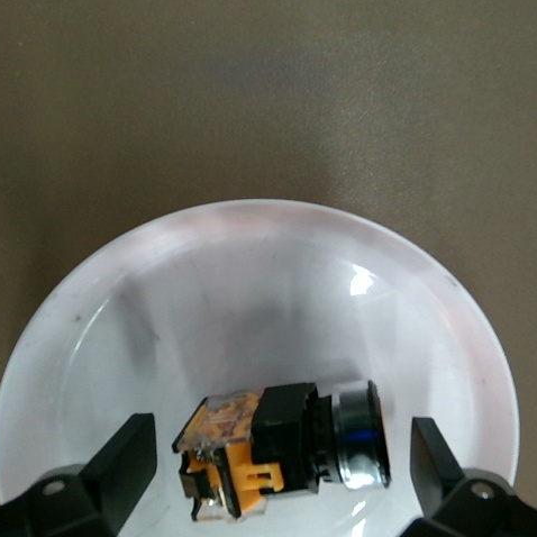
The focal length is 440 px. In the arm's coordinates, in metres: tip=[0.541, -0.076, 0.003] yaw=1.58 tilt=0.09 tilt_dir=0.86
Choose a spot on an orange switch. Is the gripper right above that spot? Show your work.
Orange switch: pixel (281, 453)
Spot straight below the gripper: (287, 427)
Offset right in the picture ≈ -0.003 m
Offset up in the picture ≈ 0.009 m, ignoring height (the point only appears below the landing spot because of the viewpoint)
Picture right, in the arm's axes = (cos(yaw), sin(yaw)) = (cos(1.58), sin(1.58)) = (-0.009, 1.000)
Picture up, in the arm's axes = (-sin(yaw), cos(yaw)) = (-1.000, -0.009)
Move = offset right × picture right + offset up × picture up = -0.003 × (-0.009, 1.000) + 0.009 × (-1.000, -0.009) = (-0.009, -0.003) m
Goal = tip + move = (0.541, -0.076) + (-0.009, -0.003) = (0.532, -0.079) m
Length of the move = √((-0.009)² + (-0.003)²) = 0.009 m
Lined up (within 0.02 m)? 0.009 < 0.02, so yes
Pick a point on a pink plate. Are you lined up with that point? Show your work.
Pink plate: pixel (258, 256)
Spot straight below the gripper: (287, 427)
Offset right in the picture ≈ -0.009 m
Offset up in the picture ≈ 0.064 m
Picture right, in the arm's axes = (cos(yaw), sin(yaw)) = (cos(1.58), sin(1.58)) = (-0.009, 1.000)
Picture up, in the arm's axes = (-sin(yaw), cos(yaw)) = (-1.000, -0.009)
Move = offset right × picture right + offset up × picture up = -0.009 × (-0.009, 1.000) + 0.064 × (-1.000, -0.009) = (-0.064, -0.010) m
Goal = tip + move = (0.541, -0.076) + (-0.064, -0.010) = (0.477, -0.086) m
Length of the move = √((-0.064)² + (-0.010)²) = 0.065 m
Lined up (within 0.02 m)? 0.065 ≥ 0.02, so no
